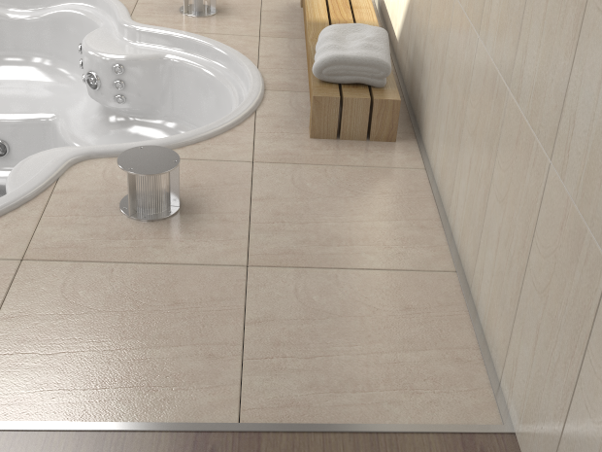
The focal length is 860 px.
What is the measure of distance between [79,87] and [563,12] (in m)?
2.64

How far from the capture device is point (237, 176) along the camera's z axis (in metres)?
2.34

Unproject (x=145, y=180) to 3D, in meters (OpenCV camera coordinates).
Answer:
(-0.37, -0.11, 2.10)

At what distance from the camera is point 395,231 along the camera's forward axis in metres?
2.15

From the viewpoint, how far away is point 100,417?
62.3 inches

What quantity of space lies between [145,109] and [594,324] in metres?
2.35

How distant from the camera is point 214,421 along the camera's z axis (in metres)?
1.59

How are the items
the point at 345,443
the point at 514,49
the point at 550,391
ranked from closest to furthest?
1. the point at 550,391
2. the point at 345,443
3. the point at 514,49

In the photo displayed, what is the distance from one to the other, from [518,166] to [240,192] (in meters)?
0.88

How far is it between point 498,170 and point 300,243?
1.81ft

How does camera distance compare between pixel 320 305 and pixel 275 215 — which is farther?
pixel 275 215

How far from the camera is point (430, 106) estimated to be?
8.14 ft

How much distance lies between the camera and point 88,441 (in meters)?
1.54

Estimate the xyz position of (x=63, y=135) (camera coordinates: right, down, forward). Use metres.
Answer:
(-0.91, -0.35, 3.36)

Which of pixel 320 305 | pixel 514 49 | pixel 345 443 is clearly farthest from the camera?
pixel 320 305

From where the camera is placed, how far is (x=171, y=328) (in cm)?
180

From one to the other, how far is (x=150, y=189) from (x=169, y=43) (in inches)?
48.9

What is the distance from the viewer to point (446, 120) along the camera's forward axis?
7.43ft

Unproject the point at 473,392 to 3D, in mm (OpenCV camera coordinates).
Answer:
(337, 324, 1681)

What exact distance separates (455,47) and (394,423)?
103 centimetres

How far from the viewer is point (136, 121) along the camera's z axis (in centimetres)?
333

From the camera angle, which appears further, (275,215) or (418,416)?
(275,215)

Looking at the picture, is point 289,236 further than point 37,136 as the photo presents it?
No
